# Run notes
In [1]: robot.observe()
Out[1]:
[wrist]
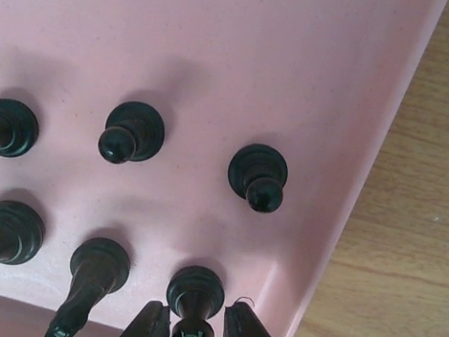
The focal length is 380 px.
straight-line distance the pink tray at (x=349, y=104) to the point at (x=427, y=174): 3.2 centimetres
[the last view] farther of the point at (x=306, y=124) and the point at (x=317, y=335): the point at (x=317, y=335)
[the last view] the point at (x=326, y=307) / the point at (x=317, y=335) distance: 1.1 centimetres
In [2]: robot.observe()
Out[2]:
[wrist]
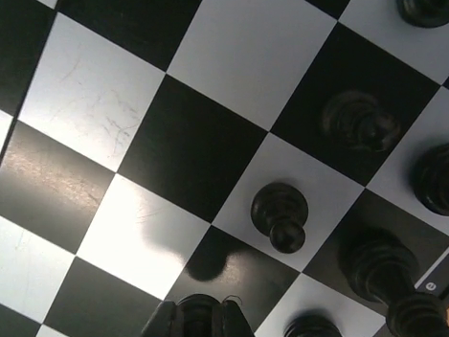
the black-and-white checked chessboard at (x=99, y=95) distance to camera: 10.1 centimetres
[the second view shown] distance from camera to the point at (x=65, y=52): 9.8 centimetres
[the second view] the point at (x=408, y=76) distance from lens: 10.0 centimetres
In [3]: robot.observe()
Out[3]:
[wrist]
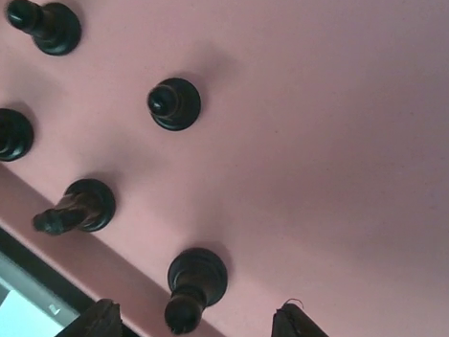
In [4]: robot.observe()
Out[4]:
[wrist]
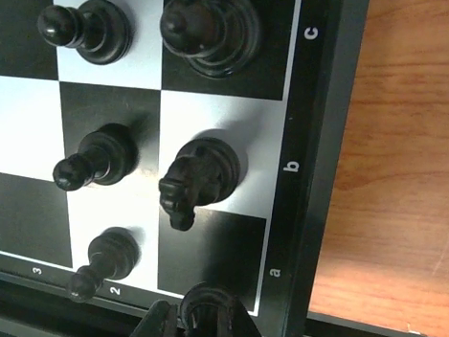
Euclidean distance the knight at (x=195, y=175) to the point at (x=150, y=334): 3.3 centimetres
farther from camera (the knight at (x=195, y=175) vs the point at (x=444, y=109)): the point at (x=444, y=109)
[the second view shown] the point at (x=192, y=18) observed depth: 9.6 centimetres
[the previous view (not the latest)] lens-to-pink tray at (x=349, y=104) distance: 11.2 centimetres
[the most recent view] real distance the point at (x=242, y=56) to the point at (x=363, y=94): 3.9 centimetres
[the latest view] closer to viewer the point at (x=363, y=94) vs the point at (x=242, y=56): the point at (x=242, y=56)
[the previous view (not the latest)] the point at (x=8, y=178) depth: 12.3 centimetres
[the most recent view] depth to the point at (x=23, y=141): 11.4 centimetres
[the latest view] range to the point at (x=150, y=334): 7.0 centimetres
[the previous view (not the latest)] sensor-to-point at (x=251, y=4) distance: 11.1 centimetres
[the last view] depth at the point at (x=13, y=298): 17.1 centimetres
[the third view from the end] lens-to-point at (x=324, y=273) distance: 11.5 centimetres
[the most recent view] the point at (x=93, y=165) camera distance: 9.4 centimetres
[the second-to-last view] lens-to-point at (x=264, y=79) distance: 11.3 centimetres
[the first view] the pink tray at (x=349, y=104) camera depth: 10.1 centimetres
